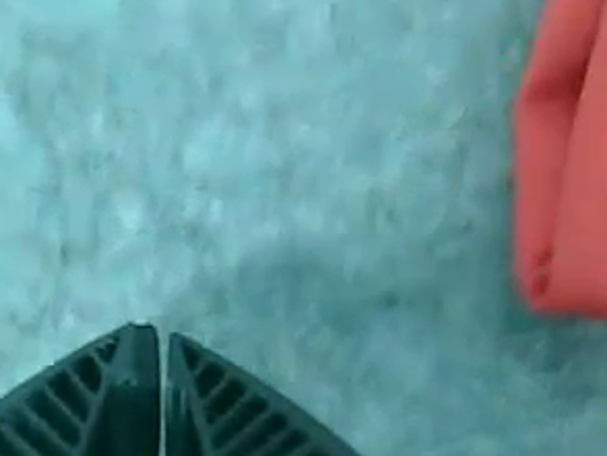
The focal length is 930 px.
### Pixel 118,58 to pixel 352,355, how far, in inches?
Somewhere around 2.8 in.

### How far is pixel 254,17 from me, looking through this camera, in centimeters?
It's roughly 17.9 cm from the lens.

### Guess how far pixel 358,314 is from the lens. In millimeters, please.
Close to 166 mm.

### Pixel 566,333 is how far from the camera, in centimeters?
Close to 16.9 cm.

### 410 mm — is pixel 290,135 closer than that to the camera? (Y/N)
Y

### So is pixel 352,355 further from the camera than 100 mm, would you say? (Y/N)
Y

